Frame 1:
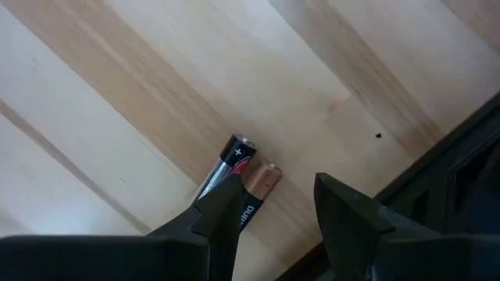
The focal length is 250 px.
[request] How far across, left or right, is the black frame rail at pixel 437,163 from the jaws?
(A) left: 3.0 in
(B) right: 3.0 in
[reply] (B)
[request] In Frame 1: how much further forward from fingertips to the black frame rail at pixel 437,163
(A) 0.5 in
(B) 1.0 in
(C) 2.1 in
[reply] (A)
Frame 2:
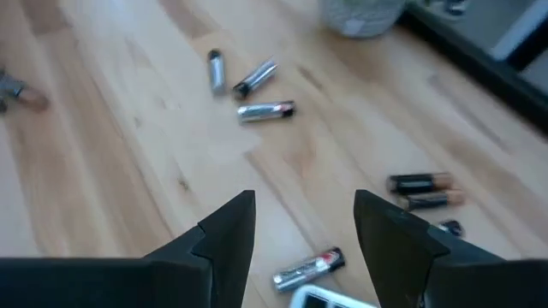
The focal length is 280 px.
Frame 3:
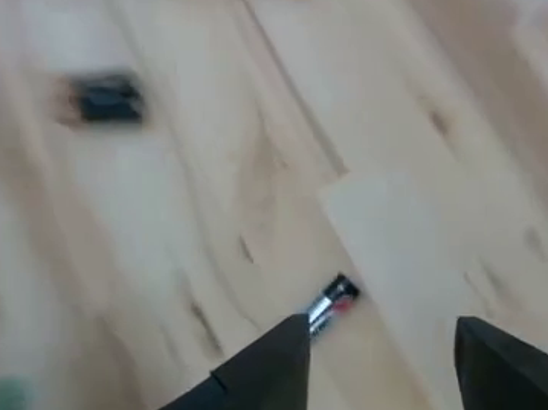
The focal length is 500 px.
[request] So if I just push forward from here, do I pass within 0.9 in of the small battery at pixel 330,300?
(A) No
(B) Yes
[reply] (A)
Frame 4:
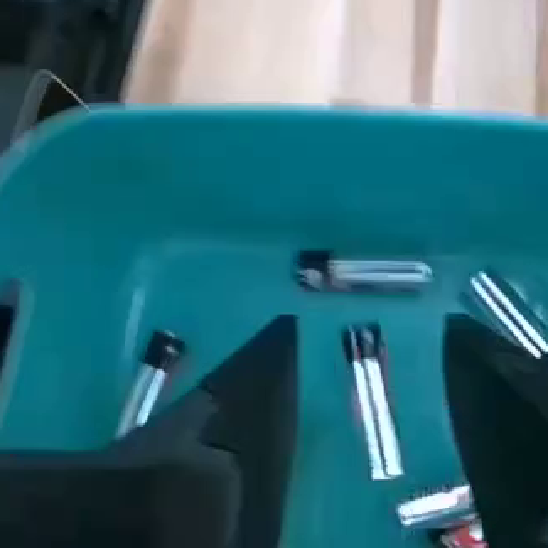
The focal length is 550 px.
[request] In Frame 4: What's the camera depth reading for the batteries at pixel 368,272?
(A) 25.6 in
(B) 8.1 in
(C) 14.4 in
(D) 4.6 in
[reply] (B)
